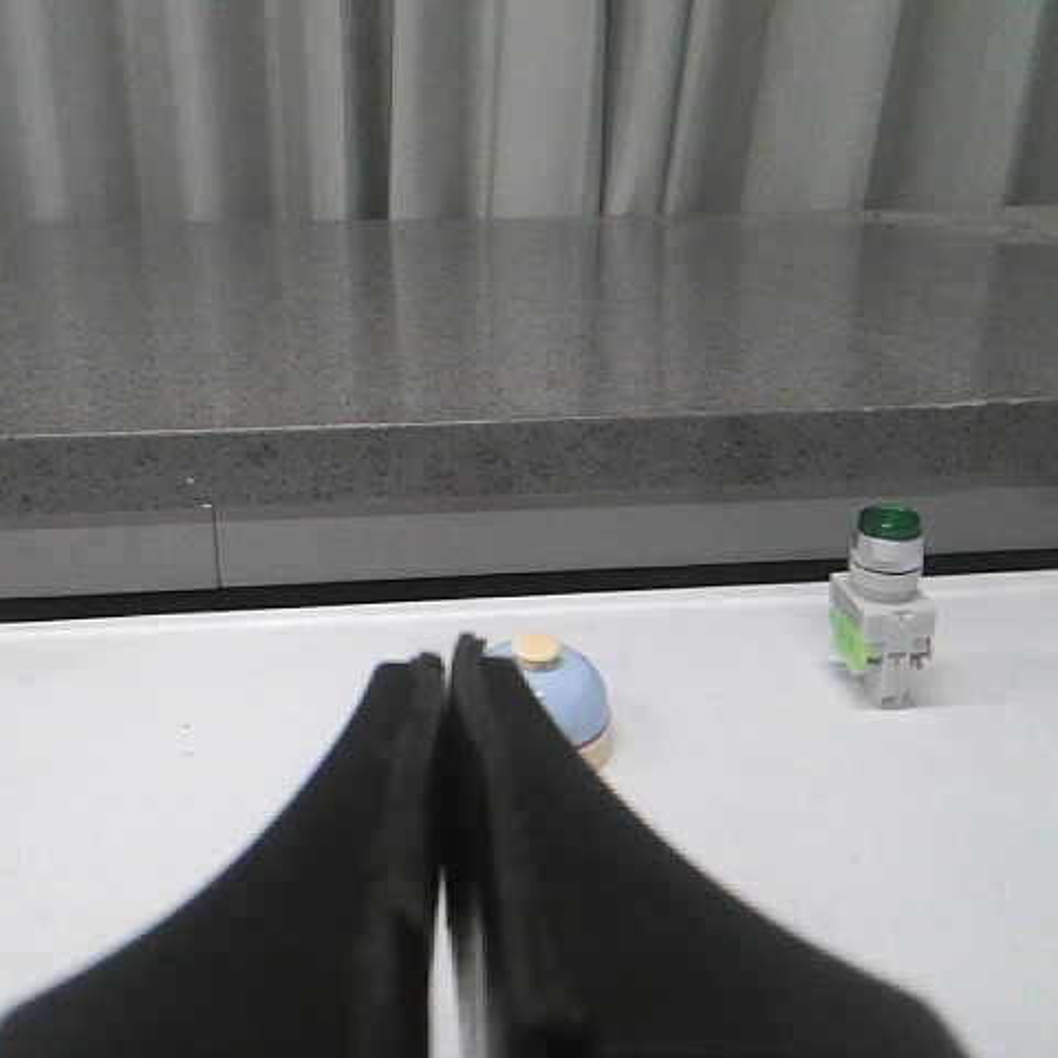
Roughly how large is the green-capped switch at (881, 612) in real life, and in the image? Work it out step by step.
Real size ≈ 8.5 cm
Opposite edges: (866, 508), (896, 704)
Size in pixels = √((896 − 866)² + (704 − 508)²) = 198 px
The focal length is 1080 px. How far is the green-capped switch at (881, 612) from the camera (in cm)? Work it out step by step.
Depth = focal length × real size ÷ size in pixels = 1080 × 8.5 ÷ 198 = 46.4 cm
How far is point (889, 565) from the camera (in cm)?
43.9
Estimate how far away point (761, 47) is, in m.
1.097
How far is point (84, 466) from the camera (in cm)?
50.4
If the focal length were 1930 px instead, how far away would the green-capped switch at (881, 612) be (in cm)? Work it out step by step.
Depth = focal length × real size ÷ size in pixels = 1930 × 8.5 ÷ 198 = 82.9 cm
